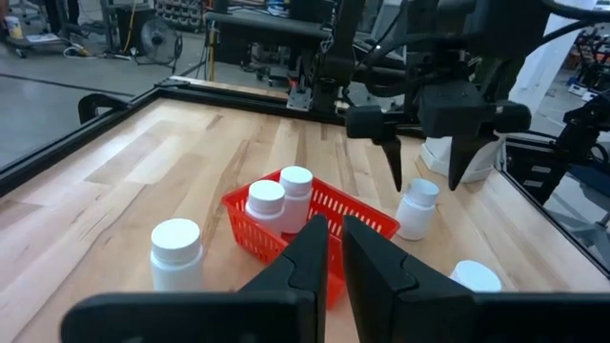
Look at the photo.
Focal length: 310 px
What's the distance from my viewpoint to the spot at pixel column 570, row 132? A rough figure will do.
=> 28 inches
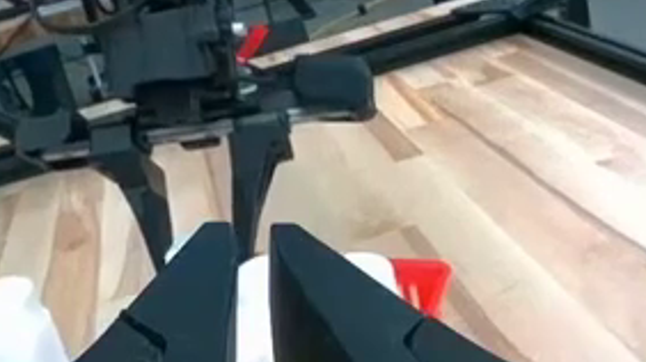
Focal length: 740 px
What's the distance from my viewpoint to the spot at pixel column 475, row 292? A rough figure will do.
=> 17 inches
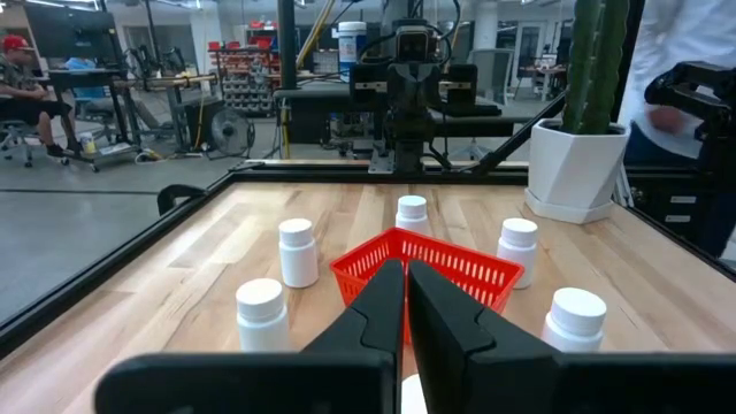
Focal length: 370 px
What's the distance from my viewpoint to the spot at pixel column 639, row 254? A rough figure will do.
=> 16 inches
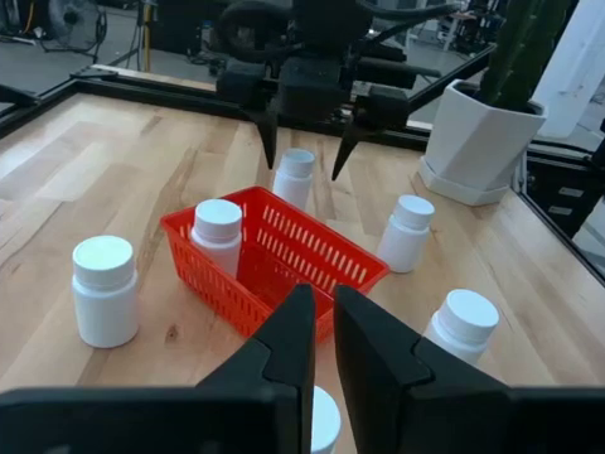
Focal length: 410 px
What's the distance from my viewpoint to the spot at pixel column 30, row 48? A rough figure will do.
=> 143 inches
